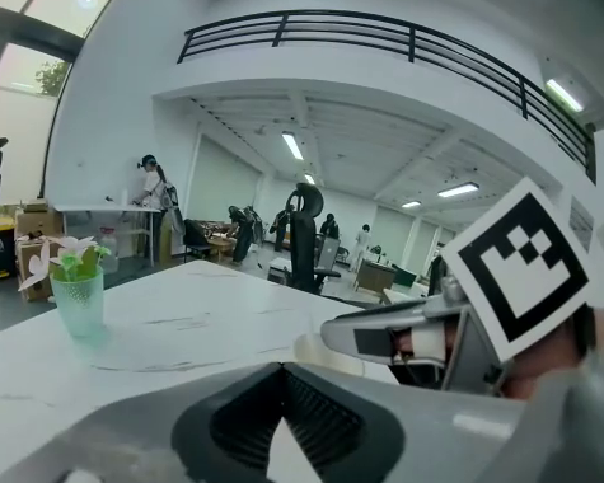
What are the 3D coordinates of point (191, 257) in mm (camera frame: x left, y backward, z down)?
(2071, -3233, 268)

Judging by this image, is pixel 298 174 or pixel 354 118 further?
pixel 298 174

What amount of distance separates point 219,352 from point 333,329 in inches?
8.21

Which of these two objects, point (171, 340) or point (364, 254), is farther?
point (364, 254)

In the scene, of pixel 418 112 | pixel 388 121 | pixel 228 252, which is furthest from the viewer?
pixel 228 252

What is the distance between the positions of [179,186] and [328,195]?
3.49 m

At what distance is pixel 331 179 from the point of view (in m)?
4.87

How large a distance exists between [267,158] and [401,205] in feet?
11.95

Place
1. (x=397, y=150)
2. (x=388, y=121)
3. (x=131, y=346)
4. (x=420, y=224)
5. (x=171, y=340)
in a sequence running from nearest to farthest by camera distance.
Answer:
(x=131, y=346) < (x=171, y=340) < (x=388, y=121) < (x=397, y=150) < (x=420, y=224)

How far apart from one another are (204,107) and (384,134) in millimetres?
2939

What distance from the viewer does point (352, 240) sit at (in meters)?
4.92

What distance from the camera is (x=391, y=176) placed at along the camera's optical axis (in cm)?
420.9

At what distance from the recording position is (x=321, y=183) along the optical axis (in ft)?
16.51

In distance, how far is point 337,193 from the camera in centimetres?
494.0

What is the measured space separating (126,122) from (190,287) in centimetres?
284.0

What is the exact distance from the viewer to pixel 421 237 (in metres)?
4.83

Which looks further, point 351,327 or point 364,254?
point 364,254

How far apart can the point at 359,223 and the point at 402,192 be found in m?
1.38

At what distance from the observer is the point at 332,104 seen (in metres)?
2.27

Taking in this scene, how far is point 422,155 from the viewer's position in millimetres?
2680

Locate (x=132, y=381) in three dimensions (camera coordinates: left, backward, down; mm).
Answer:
(206, -144, 171)

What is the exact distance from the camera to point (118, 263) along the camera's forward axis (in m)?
1.76

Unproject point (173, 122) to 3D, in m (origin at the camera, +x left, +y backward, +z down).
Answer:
(1.940, -2.424, -1.956)
